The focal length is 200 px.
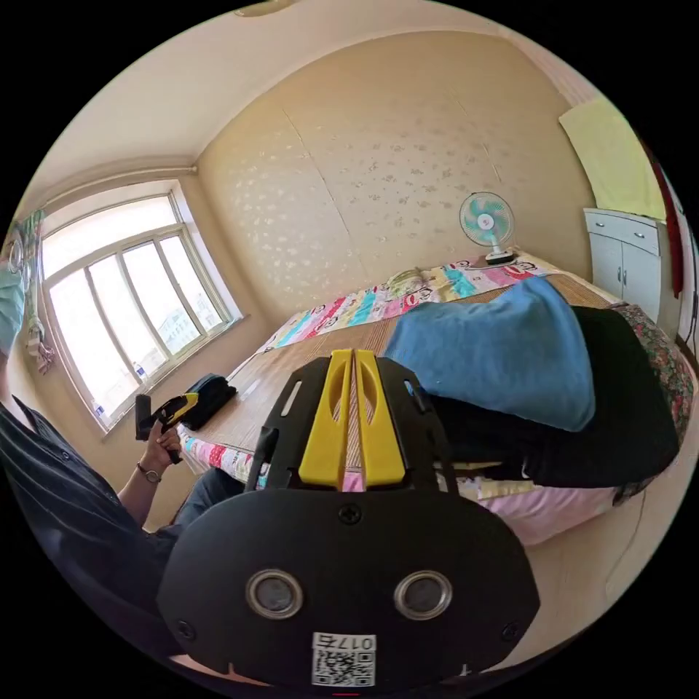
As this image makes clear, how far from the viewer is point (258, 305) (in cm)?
234.4

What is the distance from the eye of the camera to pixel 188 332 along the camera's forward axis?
1736 millimetres

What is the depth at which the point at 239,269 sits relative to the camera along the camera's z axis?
7.015 ft

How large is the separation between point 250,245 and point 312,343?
62.85 inches

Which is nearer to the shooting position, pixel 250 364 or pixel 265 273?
pixel 250 364

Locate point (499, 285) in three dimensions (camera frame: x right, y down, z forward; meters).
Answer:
(0.765, -0.365, 0.847)

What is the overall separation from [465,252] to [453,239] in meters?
0.146

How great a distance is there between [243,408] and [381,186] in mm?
1819

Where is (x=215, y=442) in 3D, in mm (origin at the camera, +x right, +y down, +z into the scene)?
(-580, 364, 727)

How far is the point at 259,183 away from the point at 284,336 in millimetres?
1601

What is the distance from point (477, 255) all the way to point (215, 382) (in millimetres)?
2092

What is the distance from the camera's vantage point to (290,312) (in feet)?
7.523

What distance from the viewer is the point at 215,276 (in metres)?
1.931

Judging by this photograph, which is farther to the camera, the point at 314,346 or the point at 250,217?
the point at 250,217

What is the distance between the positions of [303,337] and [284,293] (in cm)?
100.6

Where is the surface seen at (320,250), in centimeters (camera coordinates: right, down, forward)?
(-28.4, -101.0, 177.4)

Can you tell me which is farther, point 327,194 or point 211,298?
point 211,298

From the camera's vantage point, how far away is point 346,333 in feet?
3.774

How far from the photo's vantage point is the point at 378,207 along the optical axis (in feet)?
4.608

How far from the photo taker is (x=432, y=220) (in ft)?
4.381

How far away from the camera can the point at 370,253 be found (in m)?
1.658
